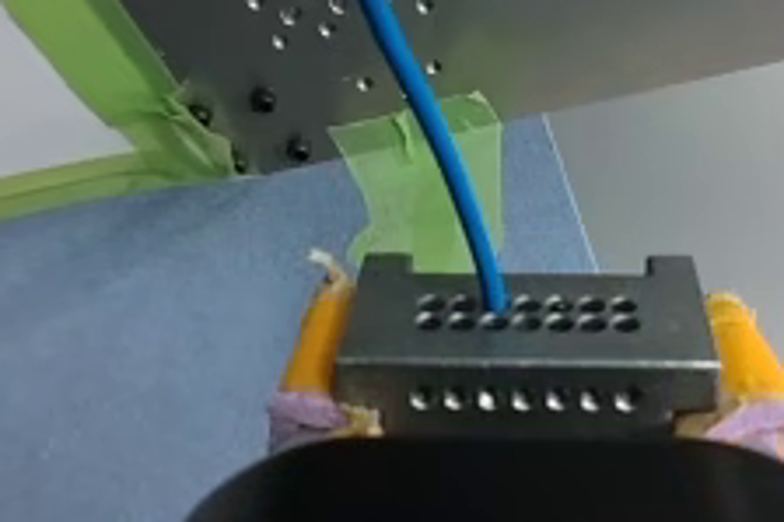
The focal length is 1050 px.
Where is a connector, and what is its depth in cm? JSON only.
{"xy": [523, 352], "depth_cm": 11.1}
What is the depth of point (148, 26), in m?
0.41
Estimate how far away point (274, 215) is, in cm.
54.0
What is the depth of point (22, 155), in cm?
46.7
